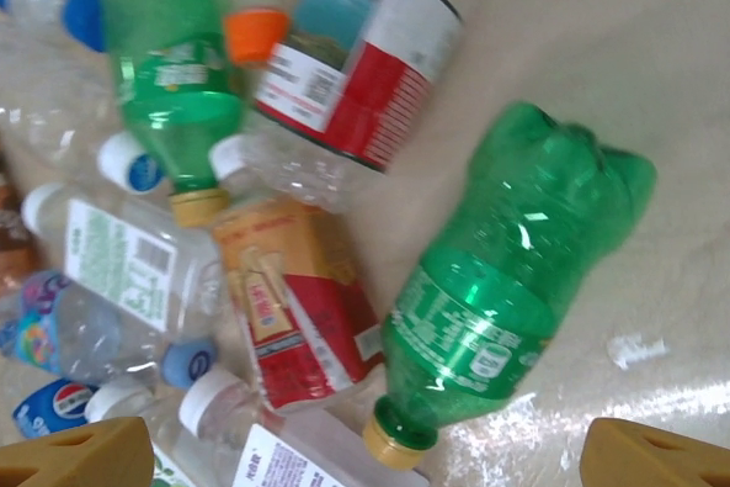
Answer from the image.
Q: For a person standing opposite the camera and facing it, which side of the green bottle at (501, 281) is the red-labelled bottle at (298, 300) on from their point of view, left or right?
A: Right
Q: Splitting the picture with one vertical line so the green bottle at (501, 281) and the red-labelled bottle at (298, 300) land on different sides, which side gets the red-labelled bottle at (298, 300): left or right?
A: Left
